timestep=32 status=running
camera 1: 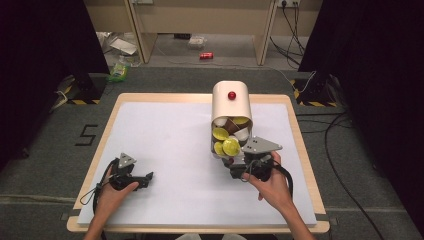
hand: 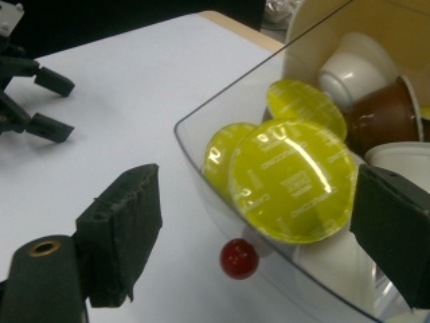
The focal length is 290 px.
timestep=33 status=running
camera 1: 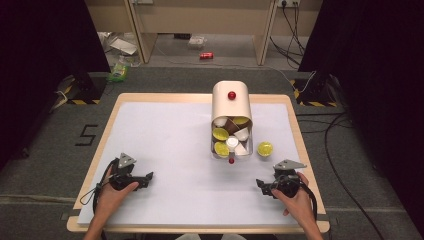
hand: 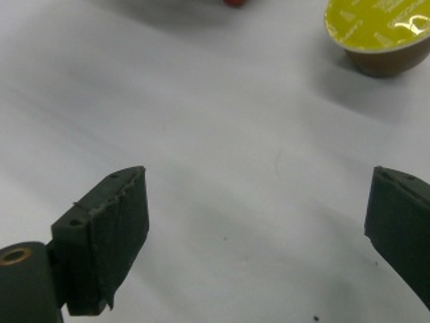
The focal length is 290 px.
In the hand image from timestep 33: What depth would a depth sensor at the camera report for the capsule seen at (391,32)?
The z-distance from the camera to the capsule seen at (391,32) is 0.111 metres.
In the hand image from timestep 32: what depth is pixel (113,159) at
The z-distance from the camera to pixel (113,159) is 0.322 metres.
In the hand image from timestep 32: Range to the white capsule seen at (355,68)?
Measured from the camera, the white capsule seen at (355,68) is 0.178 metres away.
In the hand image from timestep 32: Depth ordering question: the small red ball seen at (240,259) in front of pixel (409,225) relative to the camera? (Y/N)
N.
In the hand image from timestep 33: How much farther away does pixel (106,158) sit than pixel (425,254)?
Relative to pixel (425,254), pixel (106,158) is further back by 0.072 metres.
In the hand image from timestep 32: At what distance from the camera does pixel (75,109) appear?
The distance between the lens and pixel (75,109) is 0.377 metres.
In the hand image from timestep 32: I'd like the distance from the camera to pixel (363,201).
Pixel (363,201) has a depth from the camera of 0.086 metres.
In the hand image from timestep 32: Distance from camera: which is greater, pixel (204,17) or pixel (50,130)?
For pixel (204,17) versus pixel (50,130), the deeper object is pixel (204,17).
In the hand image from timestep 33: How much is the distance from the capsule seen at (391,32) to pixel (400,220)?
Between the capsule seen at (391,32) and pixel (400,220), the distance is 0.078 metres.
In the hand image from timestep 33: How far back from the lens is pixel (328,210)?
Along the camera's viewing axis, pixel (328,210) is 0.117 metres out.
